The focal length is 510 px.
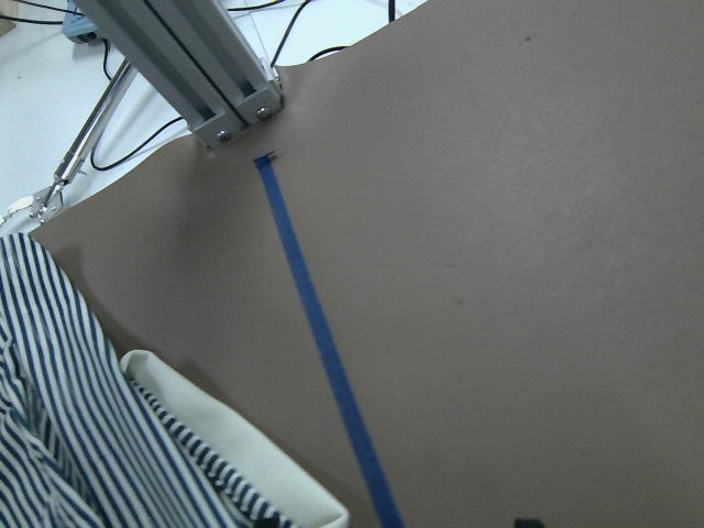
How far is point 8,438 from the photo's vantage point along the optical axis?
0.30 m

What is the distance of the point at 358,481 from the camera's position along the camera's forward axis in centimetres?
23.8

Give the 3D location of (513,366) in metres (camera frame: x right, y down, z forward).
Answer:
(0.074, 0.048, 0.235)

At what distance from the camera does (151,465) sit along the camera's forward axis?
26.7 cm

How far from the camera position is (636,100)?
0.27 m

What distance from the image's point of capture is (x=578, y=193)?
0.26 meters

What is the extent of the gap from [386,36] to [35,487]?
0.36 metres

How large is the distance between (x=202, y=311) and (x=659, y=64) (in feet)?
0.97

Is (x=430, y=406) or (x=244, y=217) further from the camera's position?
(x=244, y=217)

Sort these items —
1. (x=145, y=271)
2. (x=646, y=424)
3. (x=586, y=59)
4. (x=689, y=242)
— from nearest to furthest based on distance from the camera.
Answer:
(x=646, y=424) → (x=689, y=242) → (x=586, y=59) → (x=145, y=271)

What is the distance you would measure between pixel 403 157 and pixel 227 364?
6.31 inches

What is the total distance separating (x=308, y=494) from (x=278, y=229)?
15.5 centimetres

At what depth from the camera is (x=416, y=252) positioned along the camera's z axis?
278 mm

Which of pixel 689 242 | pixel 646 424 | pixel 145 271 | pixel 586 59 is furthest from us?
pixel 145 271

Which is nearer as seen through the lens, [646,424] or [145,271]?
[646,424]

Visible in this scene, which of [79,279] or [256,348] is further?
[79,279]

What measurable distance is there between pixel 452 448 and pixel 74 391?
224 mm

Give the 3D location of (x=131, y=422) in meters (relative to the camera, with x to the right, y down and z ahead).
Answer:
(-0.123, 0.089, 0.281)

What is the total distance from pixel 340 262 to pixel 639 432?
166mm

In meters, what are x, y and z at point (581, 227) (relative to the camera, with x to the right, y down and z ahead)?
(0.113, -0.017, 0.252)

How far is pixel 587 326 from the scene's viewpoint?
0.760 feet

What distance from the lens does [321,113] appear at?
0.35 m

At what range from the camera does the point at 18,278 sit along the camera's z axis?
357mm
